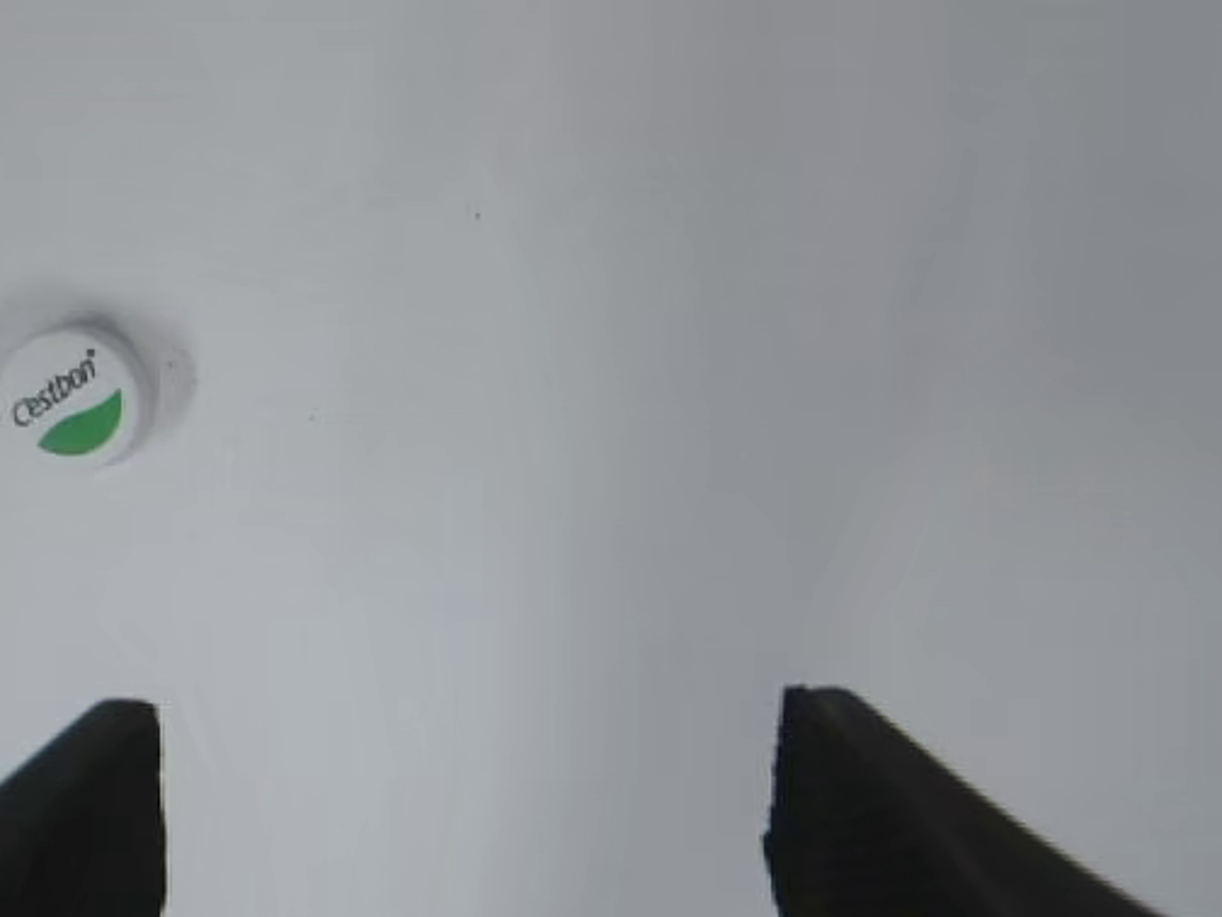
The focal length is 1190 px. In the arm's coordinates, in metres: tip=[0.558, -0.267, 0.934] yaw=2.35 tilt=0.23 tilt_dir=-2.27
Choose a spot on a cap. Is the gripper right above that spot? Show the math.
Cap: pixel (78, 401)
Spot straight below the gripper: (478, 523)
Error right in the image ≈ -0.081 m
Error up in the image ≈ 0.028 m
Image right, in the arm's axes = (cos(yaw), sin(yaw)) = (cos(2.35), sin(2.35)) = (-0.703, 0.711)
Image up, in the arm's axes = (-sin(yaw), cos(yaw)) = (-0.711, -0.703)
Move = error right × image right + error up × image up = -0.081 × (-0.703, 0.711) + 0.028 × (-0.711, -0.703) = (0.037, -0.077) m
Target = tip + move = (0.558, -0.267) + (0.037, -0.077) = (0.595, -0.344) m
Length of the move = √(0.037² + (-0.077)²) = 0.085 m
Lined up (within 0.02 m)? 0.085 ≥ 0.02, so no
